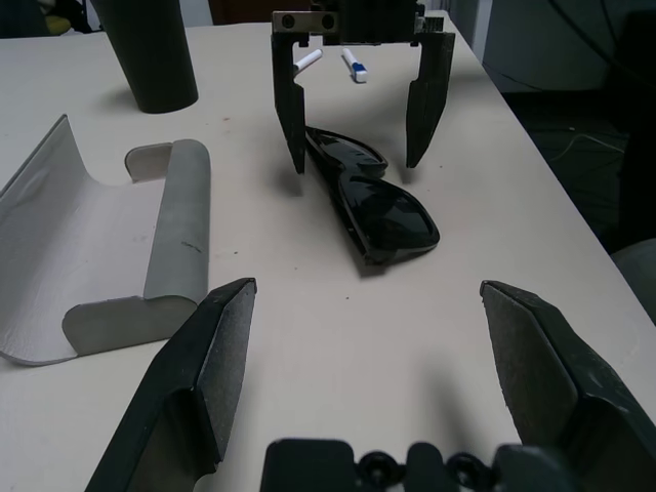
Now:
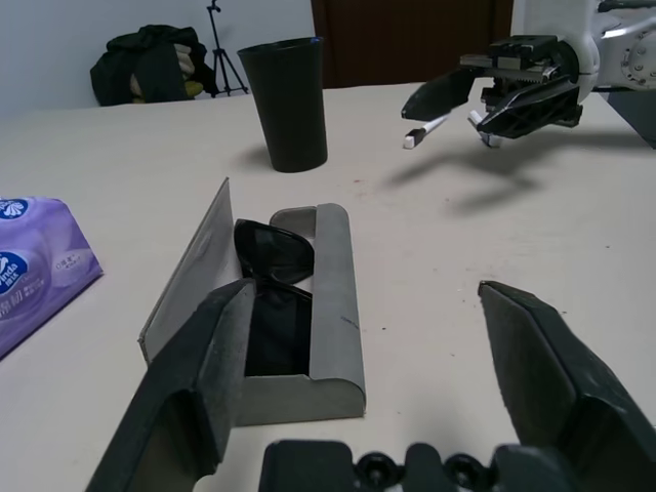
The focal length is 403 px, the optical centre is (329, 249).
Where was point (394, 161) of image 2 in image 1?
[265, 99]
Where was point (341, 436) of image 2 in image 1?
hidden
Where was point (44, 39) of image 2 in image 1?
out of view
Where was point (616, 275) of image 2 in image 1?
[444, 191]
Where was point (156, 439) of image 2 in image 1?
on the gripper
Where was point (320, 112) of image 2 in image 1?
[183, 46]
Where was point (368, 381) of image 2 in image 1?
hidden
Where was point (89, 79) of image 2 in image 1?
out of view
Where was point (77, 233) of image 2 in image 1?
out of view
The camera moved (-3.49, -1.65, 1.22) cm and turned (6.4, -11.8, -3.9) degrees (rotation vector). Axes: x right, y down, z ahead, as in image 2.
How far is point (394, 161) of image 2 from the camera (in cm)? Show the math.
In image 1: (265, 99)
Lens distortion: small
Without the rotation = (265, 99) rotated by (-6.4, 11.8, 3.9) degrees = (358, 149)
Parallax in x = 358 − 394 = -36 px
Pixels from centre = 358 − 329 = 29 px
Depth = (focal length × move right − pixels from centre × move ahead) ÷ parallax = (403 × (-3.49) − 29 × 1.22) ÷ (-36) = (-1406.47 − 35.38) ÷ (-36) = -1441.85 ÷ (-36) = 40.1 cm
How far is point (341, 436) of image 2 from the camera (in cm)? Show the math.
In image 1: hidden, so can't triangulate
Depth ≈ 16.1 cm
